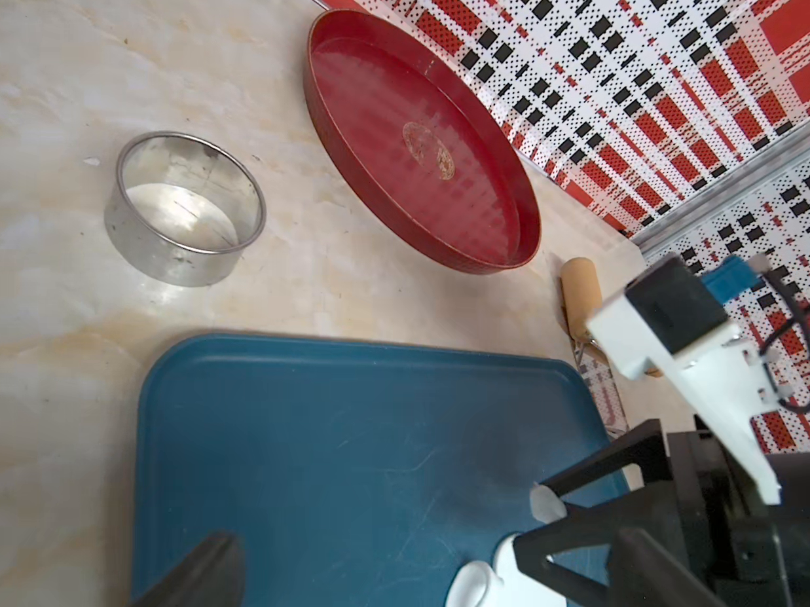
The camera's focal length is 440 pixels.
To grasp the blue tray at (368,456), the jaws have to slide left.
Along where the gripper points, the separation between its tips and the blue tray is 12 cm.
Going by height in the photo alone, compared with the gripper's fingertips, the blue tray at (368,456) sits higher.
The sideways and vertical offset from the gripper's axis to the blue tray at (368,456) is 3 cm to the left and 9 cm down.
